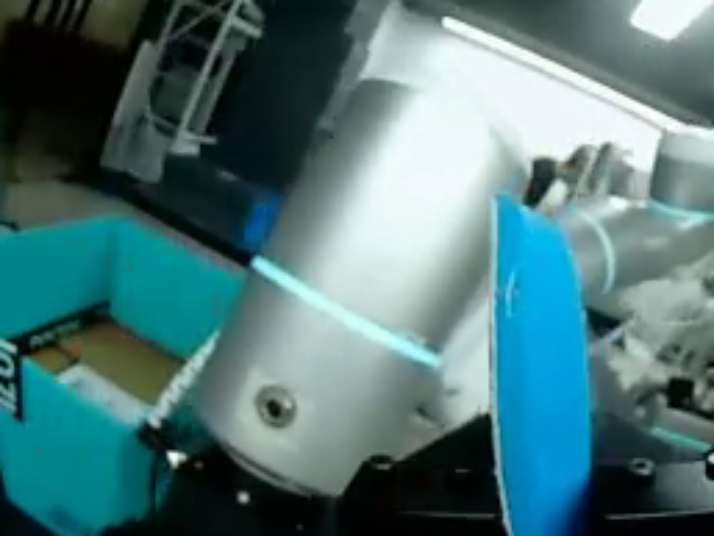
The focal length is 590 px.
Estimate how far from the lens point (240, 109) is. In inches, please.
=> 77.4 in
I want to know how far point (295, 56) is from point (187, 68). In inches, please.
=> 88.5 in
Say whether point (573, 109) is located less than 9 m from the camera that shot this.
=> Yes
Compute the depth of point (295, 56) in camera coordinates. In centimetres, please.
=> 189.0 cm
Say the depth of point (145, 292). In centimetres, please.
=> 80.3 cm
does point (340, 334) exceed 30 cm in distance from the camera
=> No
